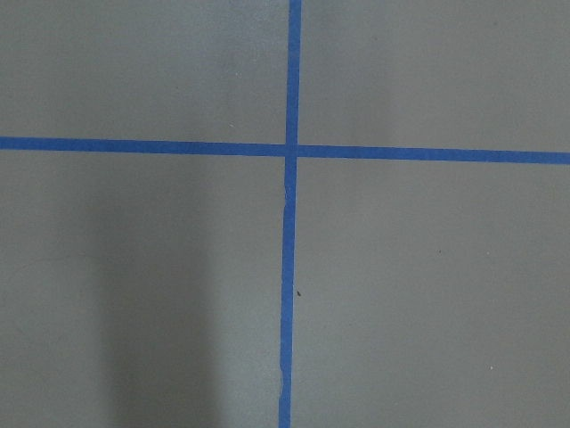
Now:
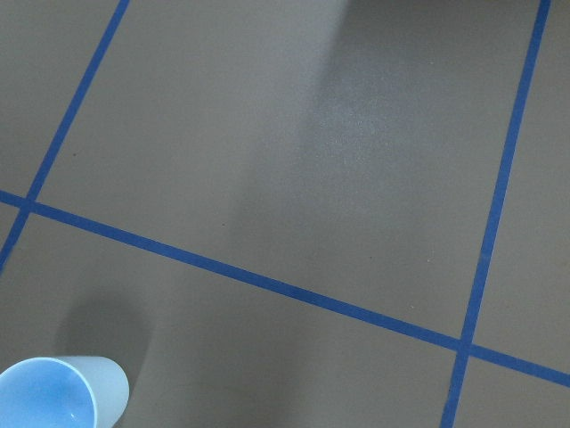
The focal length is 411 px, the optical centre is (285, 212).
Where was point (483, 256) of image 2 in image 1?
[291, 54]
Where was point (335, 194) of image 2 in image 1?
[121, 29]
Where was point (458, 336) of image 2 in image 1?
[283, 141]
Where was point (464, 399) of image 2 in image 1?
[301, 198]
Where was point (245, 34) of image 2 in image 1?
out of view
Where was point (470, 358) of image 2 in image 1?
[299, 159]
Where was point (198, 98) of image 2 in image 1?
out of view
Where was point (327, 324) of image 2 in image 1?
[151, 167]
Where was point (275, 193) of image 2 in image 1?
[56, 45]
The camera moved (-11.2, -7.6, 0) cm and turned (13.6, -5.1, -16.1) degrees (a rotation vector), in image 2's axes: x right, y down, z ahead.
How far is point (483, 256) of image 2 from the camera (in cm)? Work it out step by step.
In image 1: (291, 54)
Lens distortion: small
Corrected for the turn = (291, 54) rotated by (-13.6, 5.1, 16.1) degrees = (354, 169)
Parallax in x = 354 - 483 = -129 px
Pixels from centre = 354 - 285 = 69 px
Depth = (focal length * move right - pixels from centre * move ahead) / parallax = (411 * (-11.2) - 69 * 0) / (-129) = (-4603.2 - 0) / (-129) = -4603.2 / (-129) = 35.7 cm
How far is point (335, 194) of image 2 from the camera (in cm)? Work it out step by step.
In image 1: (121, 29)
Lens distortion: small
Corrected for the turn = (121, 29) rotated by (-13.6, 5.1, 16.1) degrees = (211, 110)
Parallax in x = 211 - 335 = -124 px
Pixels from centre = 211 - 285 = -74 px
Depth = (focal length * move right - pixels from centre * move ahead) / parallax = (411 * (-11.2) - (-74) * 0) / (-124) = (-4603.2 - 0) / (-124) = -4603.2 / (-124) = 37.1 cm
